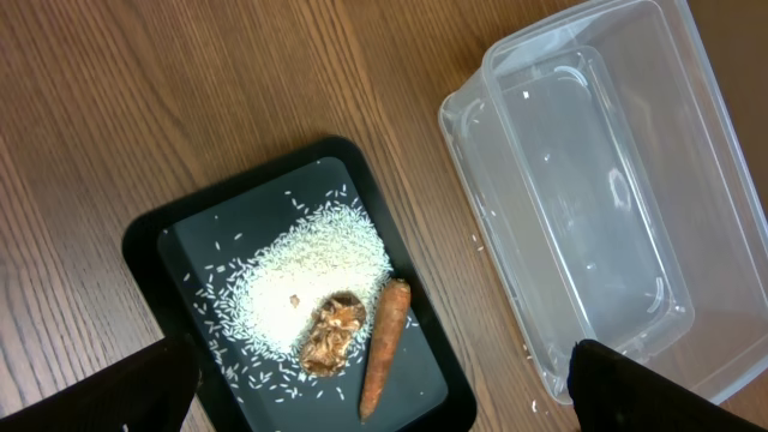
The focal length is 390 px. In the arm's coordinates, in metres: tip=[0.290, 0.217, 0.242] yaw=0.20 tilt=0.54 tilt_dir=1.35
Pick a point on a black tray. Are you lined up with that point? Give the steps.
Black tray: pixel (244, 205)
Where the gripper would land: (314, 265)
Offset right in the image ≈ -0.059 m
Offset up in the image ≈ 0.051 m
Image right, in the arm's axes = (cos(yaw), sin(yaw)) = (cos(0.20), sin(0.20)) = (0.980, 0.199)
Image up, in the arm's axes = (-sin(yaw), cos(yaw)) = (-0.199, 0.980)
Move = offset right * image right + offset up * image up = -0.059 * (0.980, 0.199) + 0.051 * (-0.199, 0.980) = (-0.068, 0.038) m
Goal = tip + move = (0.290, 0.217) + (-0.068, 0.038) = (0.222, 0.255) m
Length of the move = sqrt((-0.068)^2 + 0.038^2) = 0.078 m
Lined up (within 0.02 m)? 0.078 >= 0.02, so no
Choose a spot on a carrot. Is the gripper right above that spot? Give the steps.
Carrot: pixel (396, 293)
Where the gripper would land: (314, 265)
Offset right in the image ≈ 0.066 m
Offset up in the image ≈ -0.022 m
Image right, in the arm's axes = (cos(yaw), sin(yaw)) = (cos(0.20), sin(0.20)) = (0.980, 0.199)
Image up, in the arm's axes = (-sin(yaw), cos(yaw)) = (-0.199, 0.980)
Move = offset right * image right + offset up * image up = 0.066 * (0.980, 0.199) + (-0.022) * (-0.199, 0.980) = (0.069, -0.008) m
Goal = tip + move = (0.290, 0.217) + (0.069, -0.008) = (0.359, 0.209) m
Length of the move = sqrt(0.069^2 + (-0.008)^2) = 0.069 m
Lined up (within 0.02 m)? 0.069 >= 0.02, so no
